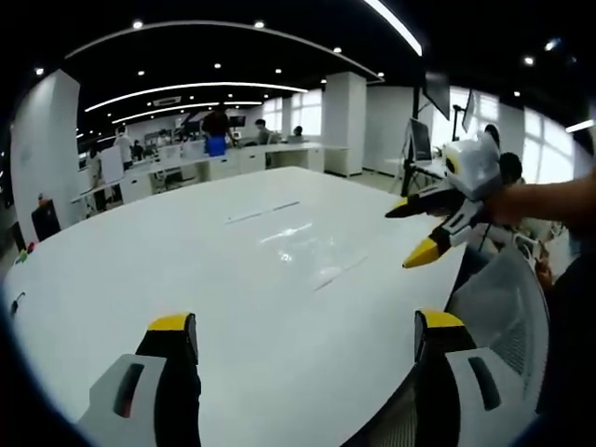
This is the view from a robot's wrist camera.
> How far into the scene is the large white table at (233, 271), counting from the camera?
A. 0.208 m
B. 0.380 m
B
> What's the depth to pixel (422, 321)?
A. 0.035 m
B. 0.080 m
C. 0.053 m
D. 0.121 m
B
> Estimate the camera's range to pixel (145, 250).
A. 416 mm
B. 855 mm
A
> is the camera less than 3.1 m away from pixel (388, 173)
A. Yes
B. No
B
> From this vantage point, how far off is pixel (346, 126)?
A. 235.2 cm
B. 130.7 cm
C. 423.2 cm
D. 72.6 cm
C
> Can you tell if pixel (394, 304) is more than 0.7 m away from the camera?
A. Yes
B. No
B
